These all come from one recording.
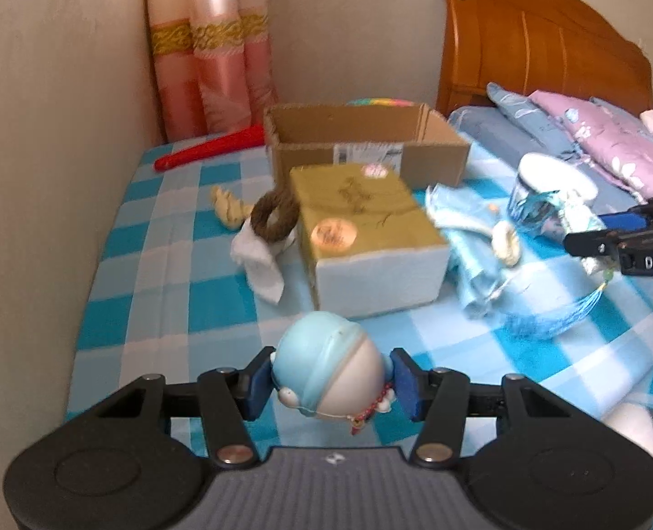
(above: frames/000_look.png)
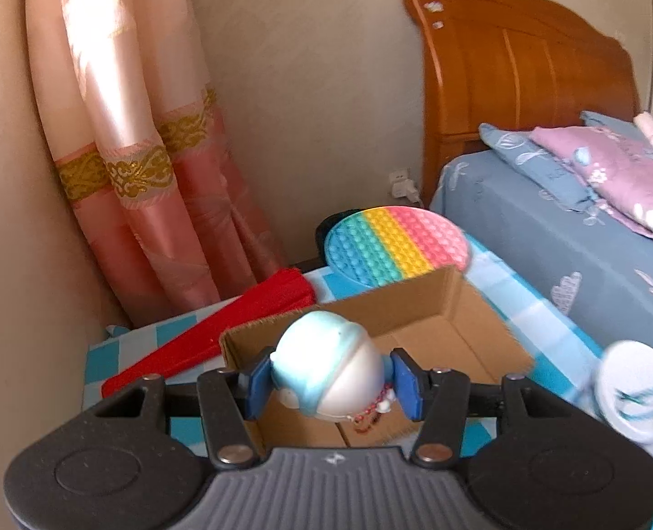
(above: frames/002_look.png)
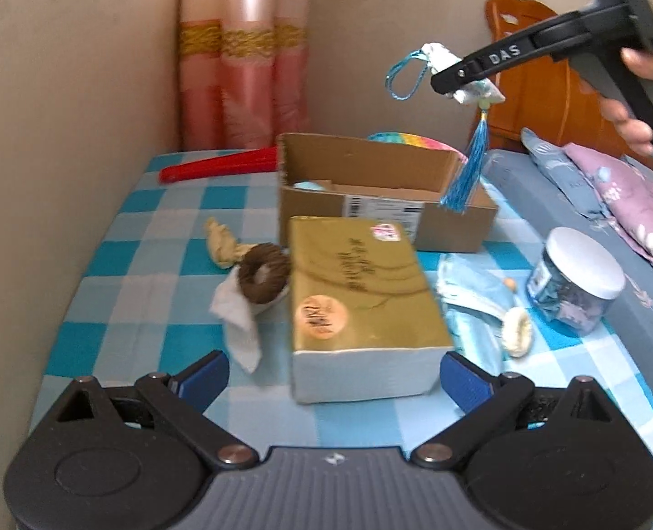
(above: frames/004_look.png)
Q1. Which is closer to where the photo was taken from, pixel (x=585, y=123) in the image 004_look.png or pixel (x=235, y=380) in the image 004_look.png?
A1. pixel (x=235, y=380) in the image 004_look.png

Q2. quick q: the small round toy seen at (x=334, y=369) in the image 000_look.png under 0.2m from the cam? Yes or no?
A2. yes

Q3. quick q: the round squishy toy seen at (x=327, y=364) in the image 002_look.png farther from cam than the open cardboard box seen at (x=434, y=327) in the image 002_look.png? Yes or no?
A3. no

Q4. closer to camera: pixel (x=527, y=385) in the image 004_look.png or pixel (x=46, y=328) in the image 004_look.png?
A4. pixel (x=527, y=385) in the image 004_look.png

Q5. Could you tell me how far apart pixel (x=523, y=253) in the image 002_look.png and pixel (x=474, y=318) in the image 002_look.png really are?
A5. 0.613m

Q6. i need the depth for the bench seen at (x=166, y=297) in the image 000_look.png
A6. 0.267m

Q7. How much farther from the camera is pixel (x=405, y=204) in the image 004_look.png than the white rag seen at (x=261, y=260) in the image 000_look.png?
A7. 0.066m

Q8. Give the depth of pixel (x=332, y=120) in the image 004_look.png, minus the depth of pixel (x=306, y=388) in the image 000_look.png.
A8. 1.044m

